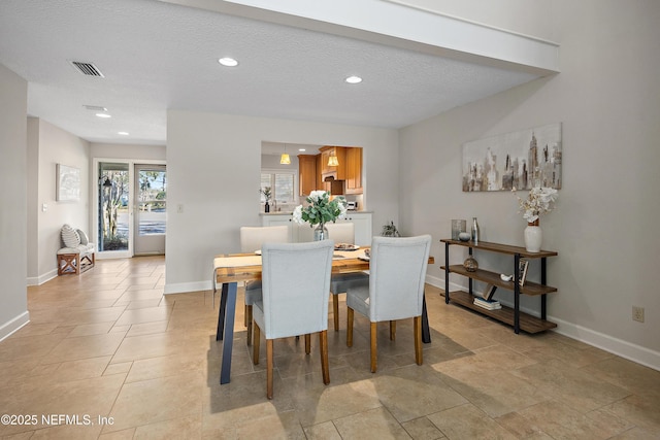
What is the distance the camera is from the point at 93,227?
6.72 m

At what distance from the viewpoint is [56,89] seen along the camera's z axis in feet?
11.6

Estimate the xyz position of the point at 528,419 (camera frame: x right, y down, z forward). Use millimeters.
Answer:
(1060, 1068, 1824)

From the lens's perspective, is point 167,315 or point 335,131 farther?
point 335,131

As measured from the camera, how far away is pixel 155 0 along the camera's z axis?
1.97m

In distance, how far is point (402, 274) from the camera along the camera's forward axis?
2379mm

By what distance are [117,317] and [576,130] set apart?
4.58 meters

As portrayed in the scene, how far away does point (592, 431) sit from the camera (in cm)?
173

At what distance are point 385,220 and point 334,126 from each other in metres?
1.63

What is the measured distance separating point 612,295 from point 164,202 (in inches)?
300

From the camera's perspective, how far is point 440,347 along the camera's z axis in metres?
2.72

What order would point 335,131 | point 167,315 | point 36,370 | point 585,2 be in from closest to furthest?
point 36,370, point 585,2, point 167,315, point 335,131

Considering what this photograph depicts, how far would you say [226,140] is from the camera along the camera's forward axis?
4.52 meters

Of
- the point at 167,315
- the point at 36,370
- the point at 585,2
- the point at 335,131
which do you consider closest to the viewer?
the point at 36,370

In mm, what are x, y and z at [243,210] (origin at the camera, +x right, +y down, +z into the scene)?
(-1175, -127, 4664)

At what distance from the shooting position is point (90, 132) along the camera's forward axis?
5.77m

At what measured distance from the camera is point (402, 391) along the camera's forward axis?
2100 millimetres

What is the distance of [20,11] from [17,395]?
2319mm

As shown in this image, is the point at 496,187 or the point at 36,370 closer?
the point at 36,370

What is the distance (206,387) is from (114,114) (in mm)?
4034

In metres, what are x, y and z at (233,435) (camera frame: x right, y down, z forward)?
(-0.48, 1.07, 1.70)

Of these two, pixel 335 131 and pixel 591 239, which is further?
pixel 335 131

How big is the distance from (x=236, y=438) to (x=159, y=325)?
1903mm
